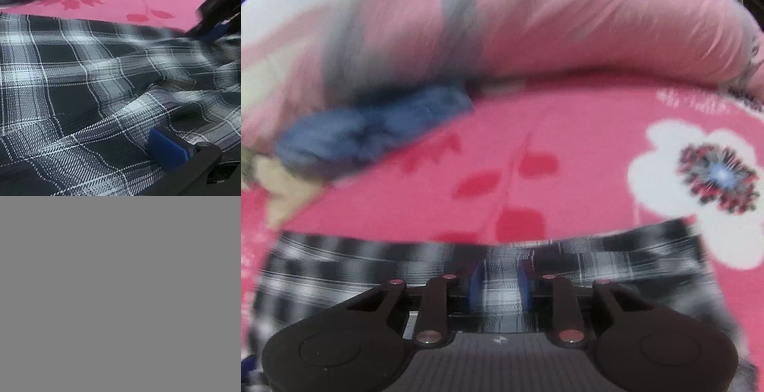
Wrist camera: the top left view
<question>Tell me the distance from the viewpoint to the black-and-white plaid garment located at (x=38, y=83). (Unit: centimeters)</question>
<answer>17.6</answer>
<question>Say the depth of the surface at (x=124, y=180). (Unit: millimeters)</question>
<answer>118</answer>
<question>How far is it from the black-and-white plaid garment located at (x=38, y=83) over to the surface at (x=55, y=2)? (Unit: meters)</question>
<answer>0.313</answer>
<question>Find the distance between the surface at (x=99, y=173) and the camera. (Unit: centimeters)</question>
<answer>11.8</answer>
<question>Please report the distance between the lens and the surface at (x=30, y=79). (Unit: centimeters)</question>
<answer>17.5</answer>
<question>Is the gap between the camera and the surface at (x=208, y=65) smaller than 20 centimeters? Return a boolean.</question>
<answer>false</answer>
